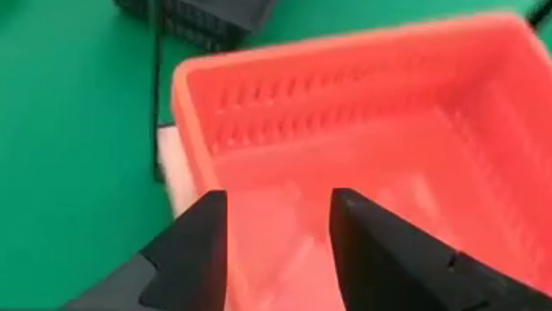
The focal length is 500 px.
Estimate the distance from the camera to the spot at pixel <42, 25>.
11.6 in

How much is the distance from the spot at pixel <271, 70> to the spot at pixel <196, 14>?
4.3 in

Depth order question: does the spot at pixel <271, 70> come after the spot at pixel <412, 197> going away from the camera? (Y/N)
N

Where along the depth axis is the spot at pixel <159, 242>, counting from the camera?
3.1 in

